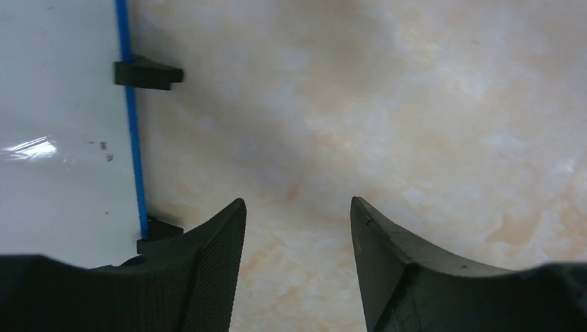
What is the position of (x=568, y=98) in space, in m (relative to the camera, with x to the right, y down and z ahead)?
(0.158, -0.039, 0.172)

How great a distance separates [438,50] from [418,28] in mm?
18

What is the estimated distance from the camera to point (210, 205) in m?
0.262

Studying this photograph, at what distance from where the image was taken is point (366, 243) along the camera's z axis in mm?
118

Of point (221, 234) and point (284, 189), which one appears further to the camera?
point (284, 189)

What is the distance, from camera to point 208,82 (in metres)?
0.205

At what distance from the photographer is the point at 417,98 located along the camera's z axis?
0.187 m

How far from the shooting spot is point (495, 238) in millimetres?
229

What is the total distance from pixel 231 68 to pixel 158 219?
0.169 metres

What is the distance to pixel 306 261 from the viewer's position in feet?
0.907

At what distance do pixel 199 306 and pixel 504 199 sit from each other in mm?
218

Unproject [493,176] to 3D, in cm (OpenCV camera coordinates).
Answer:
(13.4, 0.7, 20.5)

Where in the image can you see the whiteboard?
(62,138)

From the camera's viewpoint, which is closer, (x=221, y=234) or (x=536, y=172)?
(x=221, y=234)

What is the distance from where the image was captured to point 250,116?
0.213m

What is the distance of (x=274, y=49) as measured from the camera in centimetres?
18.7

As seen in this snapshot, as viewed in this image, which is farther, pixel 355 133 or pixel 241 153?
pixel 241 153
